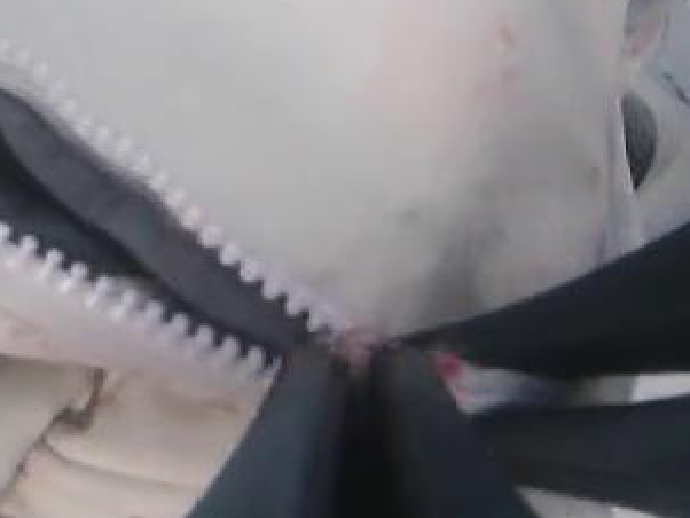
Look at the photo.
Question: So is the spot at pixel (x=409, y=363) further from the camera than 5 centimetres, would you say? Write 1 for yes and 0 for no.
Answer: 1

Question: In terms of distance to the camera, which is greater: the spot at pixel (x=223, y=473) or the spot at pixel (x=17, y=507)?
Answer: spot at pixel (x=17, y=507)

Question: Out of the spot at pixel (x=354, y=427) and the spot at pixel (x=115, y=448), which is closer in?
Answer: spot at pixel (x=354, y=427)

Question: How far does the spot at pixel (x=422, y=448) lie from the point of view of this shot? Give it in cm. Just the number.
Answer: 9.5

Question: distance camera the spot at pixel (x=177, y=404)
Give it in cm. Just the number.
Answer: 18.6

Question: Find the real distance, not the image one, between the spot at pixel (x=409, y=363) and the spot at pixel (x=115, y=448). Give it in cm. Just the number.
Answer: 8.3

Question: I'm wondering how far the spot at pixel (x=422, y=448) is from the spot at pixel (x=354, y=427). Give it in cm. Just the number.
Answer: 1.0

